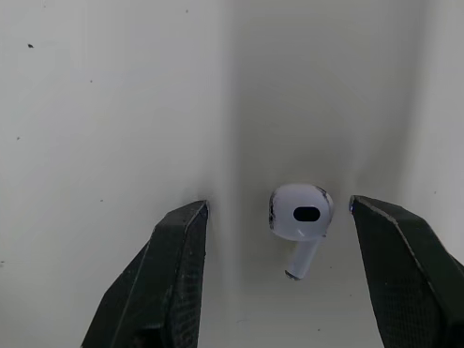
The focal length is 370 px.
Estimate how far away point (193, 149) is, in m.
0.098
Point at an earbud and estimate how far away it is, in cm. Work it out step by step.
Pixel: (301, 207)
Edges: (274, 232), (325, 232)
Apparent size = 325 − 274 = 51 px
Actual size ≈ 1.4 cm
Distance from the camera = focal length × actual size ÷ apparent size = 370 × 1.4 ÷ 51 = 10.2 cm
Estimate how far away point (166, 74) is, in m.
0.091
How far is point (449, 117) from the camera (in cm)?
9.8
